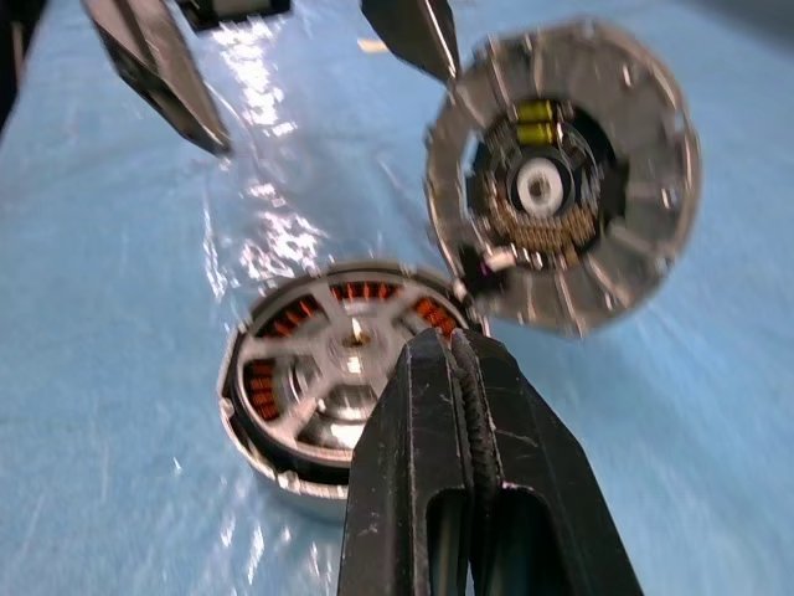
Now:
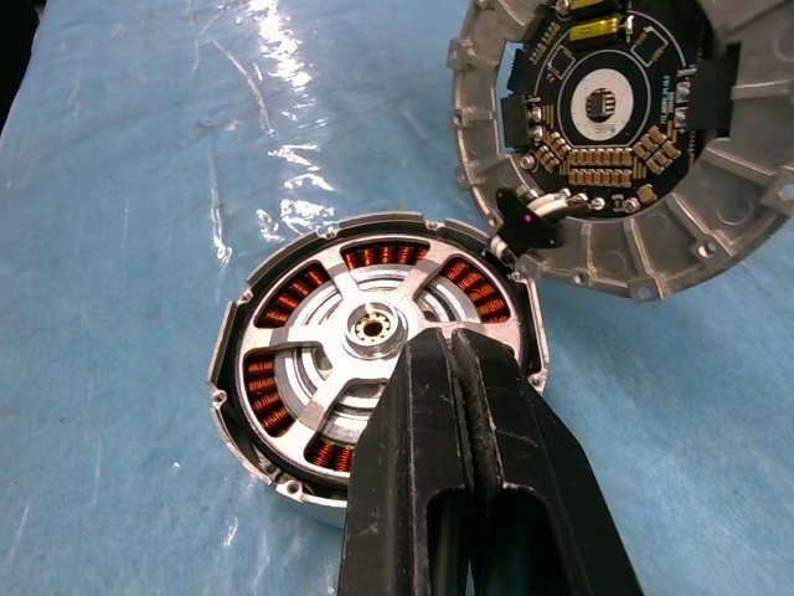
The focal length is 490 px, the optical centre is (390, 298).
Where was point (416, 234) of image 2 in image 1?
[392, 276]
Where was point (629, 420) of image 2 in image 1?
hidden
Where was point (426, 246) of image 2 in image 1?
[400, 286]
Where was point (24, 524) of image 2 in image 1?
[36, 520]
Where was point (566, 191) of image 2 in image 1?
[514, 252]
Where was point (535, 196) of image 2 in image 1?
[490, 254]
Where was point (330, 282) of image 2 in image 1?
[320, 309]
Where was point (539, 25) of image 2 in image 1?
[495, 127]
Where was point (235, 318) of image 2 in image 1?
[237, 337]
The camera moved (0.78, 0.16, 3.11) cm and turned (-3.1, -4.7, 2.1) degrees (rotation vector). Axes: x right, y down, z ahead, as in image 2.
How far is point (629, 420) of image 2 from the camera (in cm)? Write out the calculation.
Same point in image 1: hidden, so can't triangulate
Depth ≈ 14.1 cm
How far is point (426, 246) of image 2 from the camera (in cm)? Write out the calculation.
Same point in image 1: (400, 286)
Lens distortion: small
With the camera's turn undone = (400, 286) rotated by (3.1, 4.7, -2.1) degrees = (440, 258)
Disparity in x = 440 - 426 = 14 px
Pixels from centre = 440 - 390 = 50 px
Depth = (focal length · move right - pixels from centre · move ahead) / disparity = (490 · 0.78 - 50 · 3.11) / 14 = (382.2 - 155.5) / 14 = 226.7 / 14 = 16.2 cm
